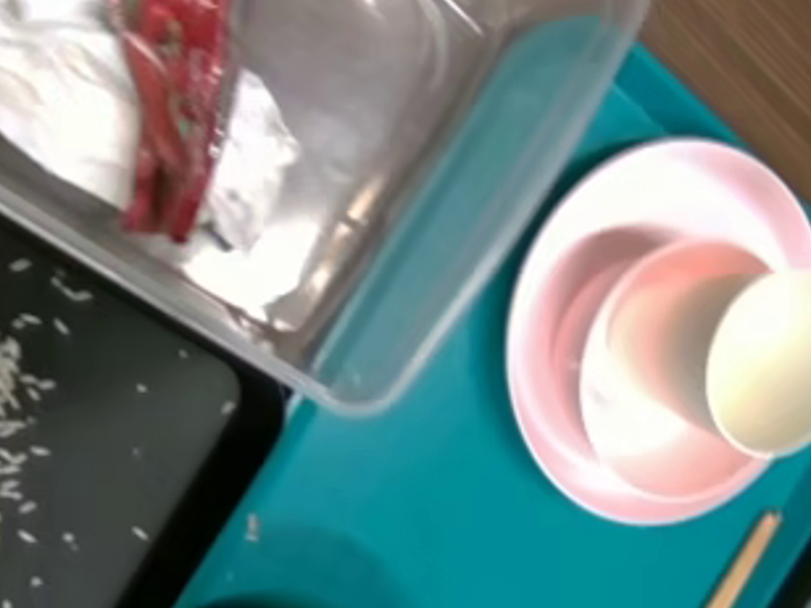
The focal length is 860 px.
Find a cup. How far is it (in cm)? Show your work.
Position in the image: (733, 340)
Opposite edges: (688, 418), (770, 268)
Apparent span = sqrt((770 - 688)**2 + (418 - 268)**2) = 171 px
True span ~ 6.7 cm
Distance from the camera = focal length * true span / apparent span = 860 * 6.7 / 171 = 33.7 cm
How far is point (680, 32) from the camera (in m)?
0.41
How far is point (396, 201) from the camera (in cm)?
36.6
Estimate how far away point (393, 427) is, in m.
0.40
